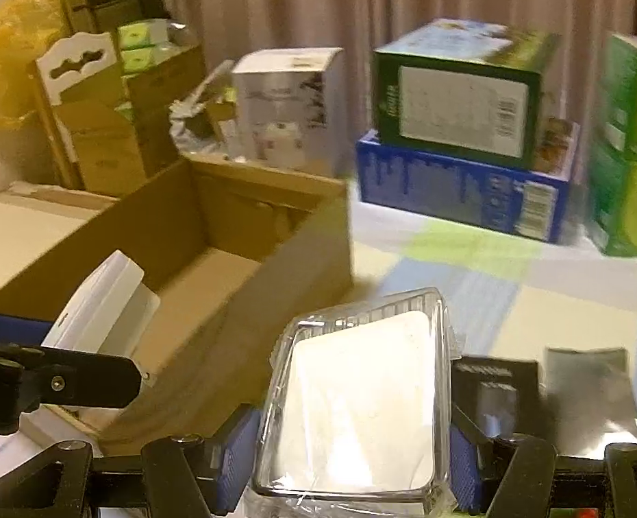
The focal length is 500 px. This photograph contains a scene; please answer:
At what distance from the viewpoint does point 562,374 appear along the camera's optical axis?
39.9 centimetres

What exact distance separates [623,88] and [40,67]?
1.516 m

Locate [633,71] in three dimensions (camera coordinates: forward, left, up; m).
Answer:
(0.450, -0.333, 0.208)

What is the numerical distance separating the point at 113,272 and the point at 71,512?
134mm

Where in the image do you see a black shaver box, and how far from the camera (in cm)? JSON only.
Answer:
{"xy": [496, 387], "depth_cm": 37.8}

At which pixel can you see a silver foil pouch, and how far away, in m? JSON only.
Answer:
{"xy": [589, 394], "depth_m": 0.349}

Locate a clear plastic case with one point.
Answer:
[359, 415]

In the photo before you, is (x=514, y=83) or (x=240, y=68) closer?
(x=514, y=83)

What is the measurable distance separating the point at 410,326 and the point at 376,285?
0.428 meters

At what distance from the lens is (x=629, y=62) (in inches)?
17.76

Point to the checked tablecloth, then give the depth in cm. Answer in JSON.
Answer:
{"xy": [555, 291], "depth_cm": 52.8}

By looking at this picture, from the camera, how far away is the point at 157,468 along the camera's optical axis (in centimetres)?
8.2

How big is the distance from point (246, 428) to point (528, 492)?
0.074m

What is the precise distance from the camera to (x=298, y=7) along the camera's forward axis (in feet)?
5.421

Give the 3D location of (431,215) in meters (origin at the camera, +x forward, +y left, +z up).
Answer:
(0.667, -0.148, 0.059)

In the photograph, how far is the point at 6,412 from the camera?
0.108 meters

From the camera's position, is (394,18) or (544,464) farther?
(394,18)

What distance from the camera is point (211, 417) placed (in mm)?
375

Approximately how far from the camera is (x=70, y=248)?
0.465 m

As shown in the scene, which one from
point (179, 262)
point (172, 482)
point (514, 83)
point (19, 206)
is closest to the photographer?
point (172, 482)

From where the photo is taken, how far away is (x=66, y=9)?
1478 mm

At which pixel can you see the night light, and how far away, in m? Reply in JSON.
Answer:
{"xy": [103, 312], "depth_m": 0.176}
